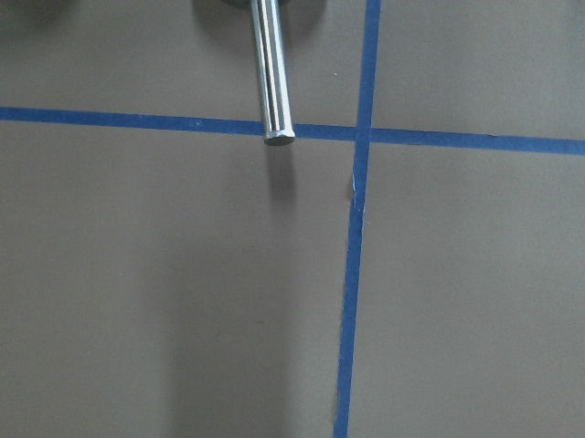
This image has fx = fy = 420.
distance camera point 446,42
That's 29.4 cm.

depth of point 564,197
28.9 cm from the camera.

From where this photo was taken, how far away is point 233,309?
I'd estimate 30.6 cm.

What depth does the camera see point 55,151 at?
About 31.5 cm.

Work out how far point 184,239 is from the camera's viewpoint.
Somewhere near 30.8 cm.

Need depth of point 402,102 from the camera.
29.6 cm, roughly.

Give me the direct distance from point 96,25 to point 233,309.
They're about 23.4 cm apart.

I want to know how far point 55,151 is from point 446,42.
Approximately 29.4 cm.

